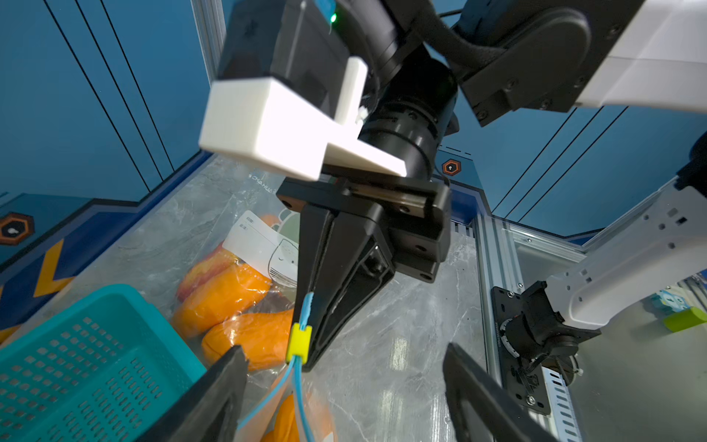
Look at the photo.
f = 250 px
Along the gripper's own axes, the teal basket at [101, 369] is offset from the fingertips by 33.6 cm left, 24.1 cm down and 15.3 cm forward.
